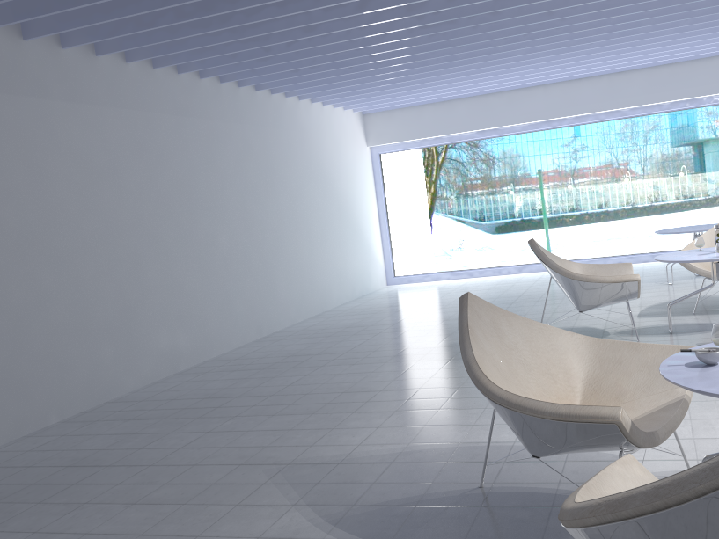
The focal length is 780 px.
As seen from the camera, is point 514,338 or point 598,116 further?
point 598,116

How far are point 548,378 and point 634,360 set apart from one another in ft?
1.10

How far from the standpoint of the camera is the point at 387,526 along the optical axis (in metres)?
2.71

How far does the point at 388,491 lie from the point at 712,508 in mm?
2125

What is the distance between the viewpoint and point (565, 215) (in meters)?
11.9

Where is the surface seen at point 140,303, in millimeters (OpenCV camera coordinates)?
(-1662, 262, 5998)

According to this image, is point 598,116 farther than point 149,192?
Yes

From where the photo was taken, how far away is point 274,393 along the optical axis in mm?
5097

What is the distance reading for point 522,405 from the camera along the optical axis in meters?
2.31

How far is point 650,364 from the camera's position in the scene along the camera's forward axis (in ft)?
9.34

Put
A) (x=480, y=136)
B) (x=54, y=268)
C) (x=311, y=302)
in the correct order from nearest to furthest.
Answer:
(x=54, y=268)
(x=311, y=302)
(x=480, y=136)

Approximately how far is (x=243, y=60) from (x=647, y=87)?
18.3 ft

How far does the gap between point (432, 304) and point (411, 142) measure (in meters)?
3.26

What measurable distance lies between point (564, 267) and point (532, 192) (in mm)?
6422

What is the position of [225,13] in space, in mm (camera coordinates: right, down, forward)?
(-907, -1741, 5409)

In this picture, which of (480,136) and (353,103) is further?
(480,136)

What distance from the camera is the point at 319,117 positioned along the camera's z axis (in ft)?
31.4

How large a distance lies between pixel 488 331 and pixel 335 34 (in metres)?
4.06

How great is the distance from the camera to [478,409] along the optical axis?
13.3ft

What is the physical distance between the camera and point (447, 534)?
8.46ft

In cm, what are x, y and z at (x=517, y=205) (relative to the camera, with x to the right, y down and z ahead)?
(247, -101, 1219)

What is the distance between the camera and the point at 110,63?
5954 mm

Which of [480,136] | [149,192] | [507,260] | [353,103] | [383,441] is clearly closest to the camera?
[383,441]
